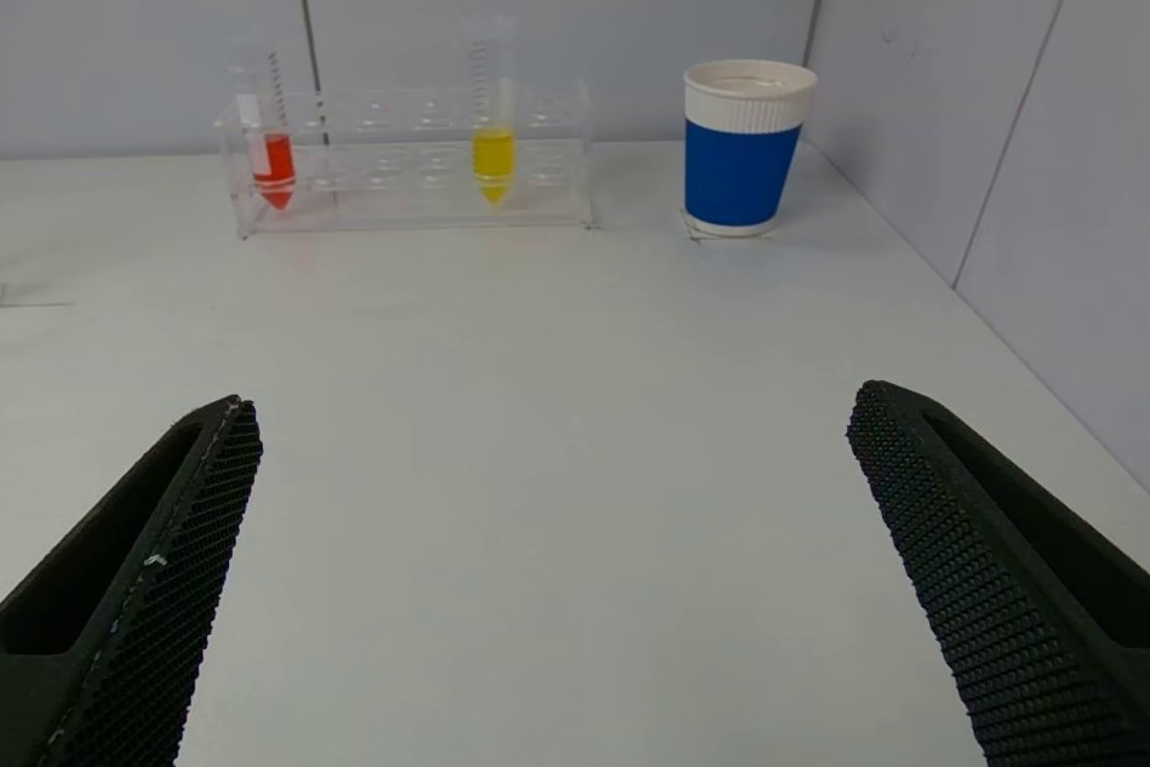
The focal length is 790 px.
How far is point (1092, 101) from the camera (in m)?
0.336
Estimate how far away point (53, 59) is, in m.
0.632
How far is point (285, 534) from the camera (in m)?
0.305
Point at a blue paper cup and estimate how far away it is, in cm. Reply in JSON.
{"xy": [749, 95], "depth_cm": 43.9}
